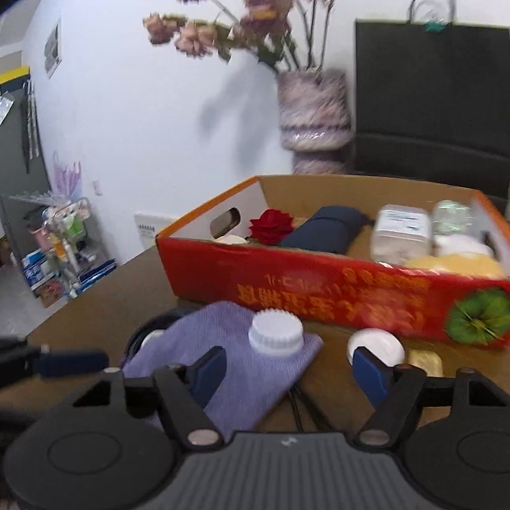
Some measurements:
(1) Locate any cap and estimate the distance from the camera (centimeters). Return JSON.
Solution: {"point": [276, 332], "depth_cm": 19.9}
